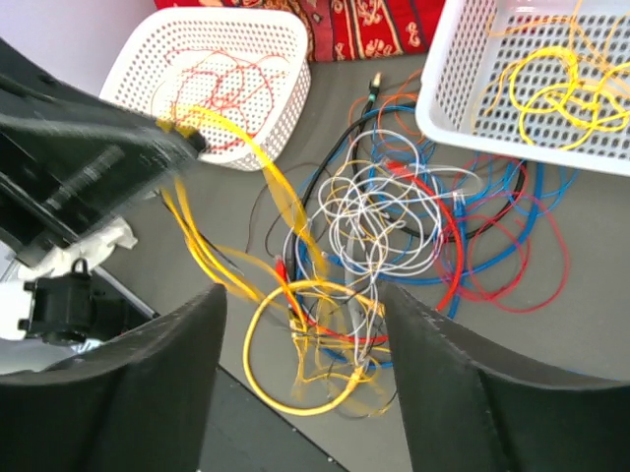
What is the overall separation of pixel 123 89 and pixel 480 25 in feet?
1.875

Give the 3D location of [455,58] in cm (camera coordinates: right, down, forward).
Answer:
(15.7, -20.2, 42.7)

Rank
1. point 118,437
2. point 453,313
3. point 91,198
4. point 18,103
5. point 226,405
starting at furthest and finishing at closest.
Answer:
point 226,405 > point 453,313 > point 91,198 > point 18,103 > point 118,437

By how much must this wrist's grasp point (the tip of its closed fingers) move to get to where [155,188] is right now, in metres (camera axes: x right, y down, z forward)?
(-0.073, -0.045, 0.036)

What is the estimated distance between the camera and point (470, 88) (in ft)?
1.542

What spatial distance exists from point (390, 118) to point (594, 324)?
1.119 ft

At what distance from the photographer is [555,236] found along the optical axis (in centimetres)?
41.8

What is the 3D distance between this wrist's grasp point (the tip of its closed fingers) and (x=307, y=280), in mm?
346

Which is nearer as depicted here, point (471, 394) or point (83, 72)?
point (471, 394)

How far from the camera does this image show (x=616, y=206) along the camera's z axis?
40.4 cm

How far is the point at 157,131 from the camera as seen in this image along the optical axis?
0.560 ft

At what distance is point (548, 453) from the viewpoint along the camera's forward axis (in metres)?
0.054

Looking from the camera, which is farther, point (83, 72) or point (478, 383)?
point (83, 72)

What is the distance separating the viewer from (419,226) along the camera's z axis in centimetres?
46.5

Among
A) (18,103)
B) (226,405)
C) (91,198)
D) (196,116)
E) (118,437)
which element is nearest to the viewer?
(118,437)

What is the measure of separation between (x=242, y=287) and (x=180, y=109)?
35.8cm

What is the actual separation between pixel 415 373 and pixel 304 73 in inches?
20.51

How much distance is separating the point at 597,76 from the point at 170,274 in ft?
2.002

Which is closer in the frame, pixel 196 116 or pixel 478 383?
pixel 478 383

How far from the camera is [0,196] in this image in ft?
0.578

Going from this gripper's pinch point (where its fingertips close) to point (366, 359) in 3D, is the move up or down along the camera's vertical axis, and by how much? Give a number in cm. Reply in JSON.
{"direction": "down", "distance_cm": 11.9}

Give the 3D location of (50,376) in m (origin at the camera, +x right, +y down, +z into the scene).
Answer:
(-0.045, 0.023, 0.065)

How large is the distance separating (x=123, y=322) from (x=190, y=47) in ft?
1.602

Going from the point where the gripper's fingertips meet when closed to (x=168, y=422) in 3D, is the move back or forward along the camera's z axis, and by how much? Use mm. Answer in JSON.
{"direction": "back", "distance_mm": 61}

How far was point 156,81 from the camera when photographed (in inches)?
27.63

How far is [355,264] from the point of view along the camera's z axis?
1.579 ft

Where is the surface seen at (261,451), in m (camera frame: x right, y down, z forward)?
(-0.065, 0.258, 0.463)
